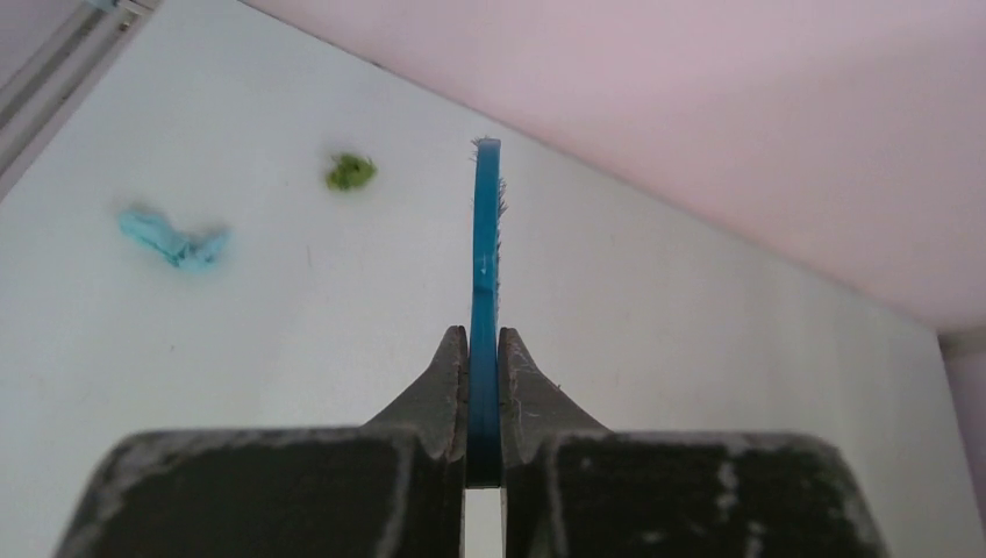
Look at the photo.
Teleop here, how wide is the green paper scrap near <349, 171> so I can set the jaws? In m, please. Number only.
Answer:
0.04
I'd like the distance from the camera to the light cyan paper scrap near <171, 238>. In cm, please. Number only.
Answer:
39
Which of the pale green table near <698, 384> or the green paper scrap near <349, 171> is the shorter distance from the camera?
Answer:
green paper scrap
